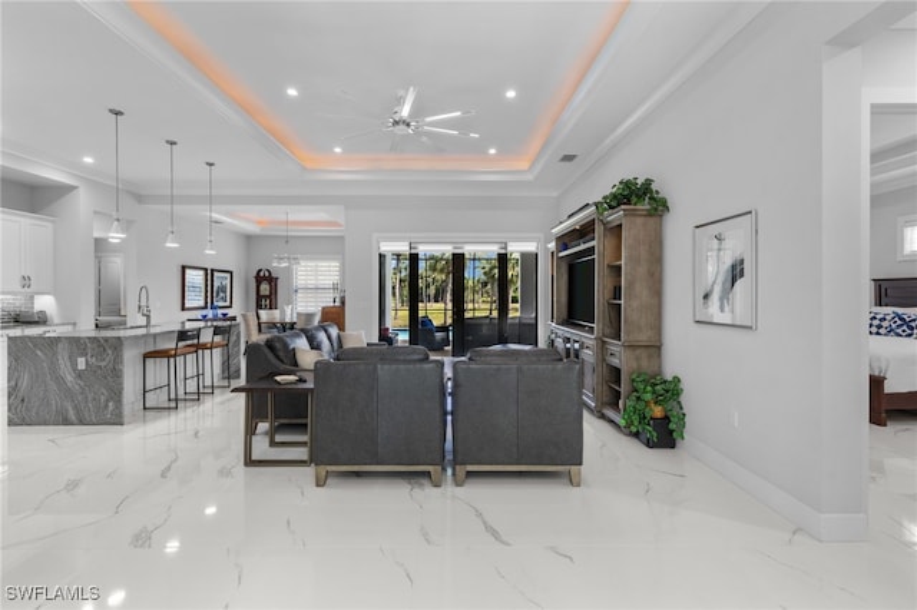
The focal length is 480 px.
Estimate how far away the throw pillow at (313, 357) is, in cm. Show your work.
Endpoints: (295, 355), (328, 358)
Real span: about 31.7 cm
Apparent span = sqrt((328 - 295)^2 + (358 - 355)^2) = 33 px
Distance = focal length * real span / apparent span = 480 * 31.7 / 33 = 461.1 cm
